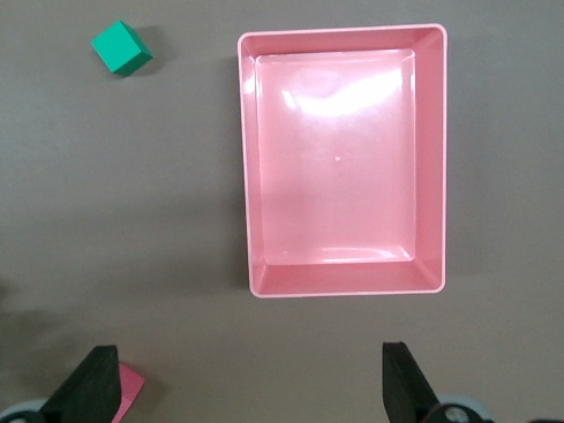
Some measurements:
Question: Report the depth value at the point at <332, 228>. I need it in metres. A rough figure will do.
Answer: 0.65

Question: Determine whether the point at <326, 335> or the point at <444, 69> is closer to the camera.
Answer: point at <444, 69>

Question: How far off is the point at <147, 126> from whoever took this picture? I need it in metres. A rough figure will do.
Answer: 0.63

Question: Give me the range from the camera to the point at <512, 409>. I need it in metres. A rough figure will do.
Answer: 0.69

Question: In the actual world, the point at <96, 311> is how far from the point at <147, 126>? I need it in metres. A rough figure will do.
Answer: 0.30

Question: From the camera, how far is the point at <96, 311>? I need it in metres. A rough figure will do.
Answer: 0.69

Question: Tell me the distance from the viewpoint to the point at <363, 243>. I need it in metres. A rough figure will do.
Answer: 0.65

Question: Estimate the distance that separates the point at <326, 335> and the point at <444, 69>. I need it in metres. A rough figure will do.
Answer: 0.41

